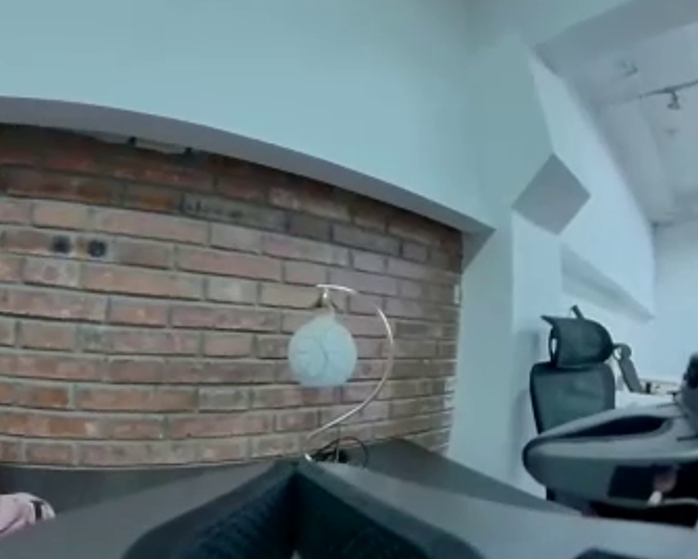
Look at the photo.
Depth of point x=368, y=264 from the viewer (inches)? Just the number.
34
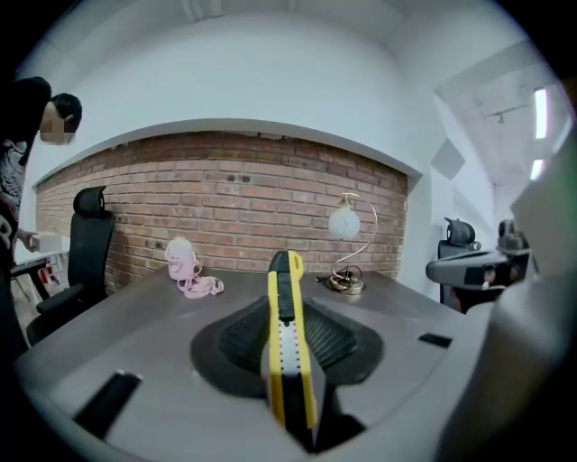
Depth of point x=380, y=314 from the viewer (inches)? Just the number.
14
